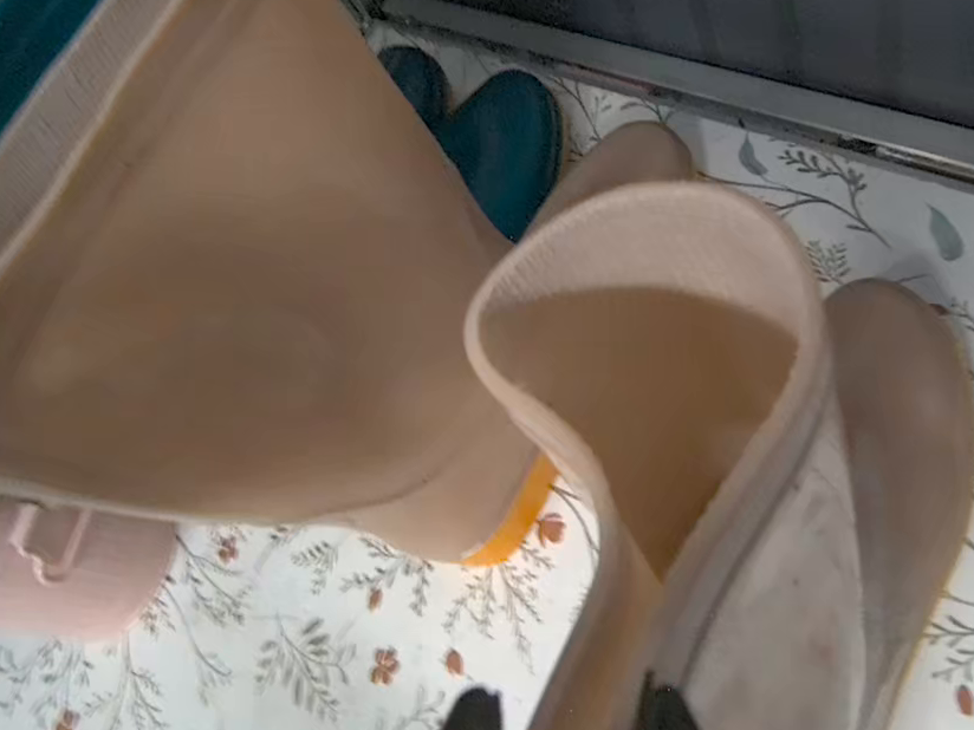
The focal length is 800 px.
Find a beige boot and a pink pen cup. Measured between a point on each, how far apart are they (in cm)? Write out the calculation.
Beige boot: at (166, 331), depth ≈ 22.7 cm
Pink pen cup: at (63, 572), depth ≈ 40.7 cm
Gap across the image ≈ 19.2 cm
Depth gap = 40.7 - 22.7 = 18.0 cm
Distance = √(gap across the image² + depth gap²) = √(19.2² + 18.0²) = 26.3 cm
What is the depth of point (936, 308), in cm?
37.0
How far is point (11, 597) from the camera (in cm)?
39.7
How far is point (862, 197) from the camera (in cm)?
40.6
